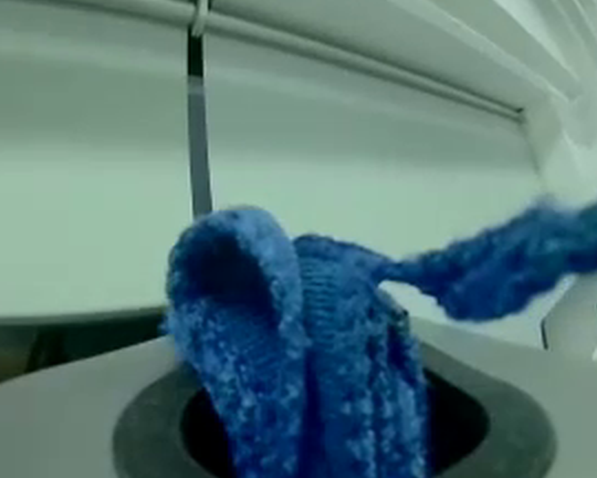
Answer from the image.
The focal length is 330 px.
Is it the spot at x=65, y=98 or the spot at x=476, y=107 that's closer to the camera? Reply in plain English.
The spot at x=65, y=98 is nearer.
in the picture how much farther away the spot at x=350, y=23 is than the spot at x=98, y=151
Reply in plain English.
Approximately 0.247 metres.
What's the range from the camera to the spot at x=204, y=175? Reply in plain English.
0.586 metres.
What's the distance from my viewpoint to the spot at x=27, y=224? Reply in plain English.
Roughly 0.427 metres from the viewpoint.
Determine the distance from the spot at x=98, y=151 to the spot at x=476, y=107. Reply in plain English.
approx 1.437 metres
